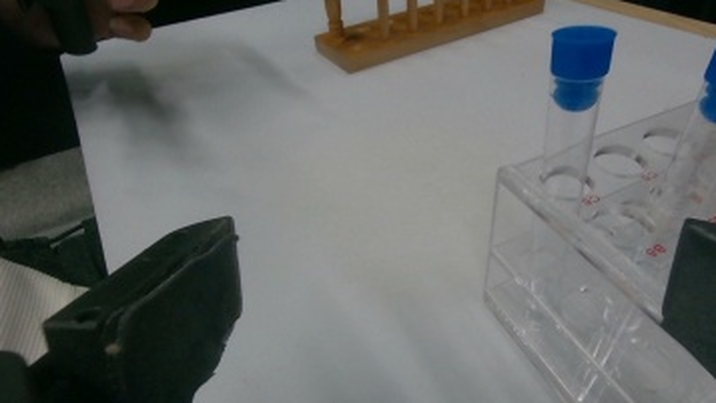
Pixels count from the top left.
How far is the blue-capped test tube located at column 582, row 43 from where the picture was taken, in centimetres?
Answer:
Its depth is about 10.9 cm.
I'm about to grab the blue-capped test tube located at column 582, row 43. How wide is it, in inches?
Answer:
It measures about 0.6 in.
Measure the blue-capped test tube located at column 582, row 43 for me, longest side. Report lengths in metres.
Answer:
About 0.053 m.
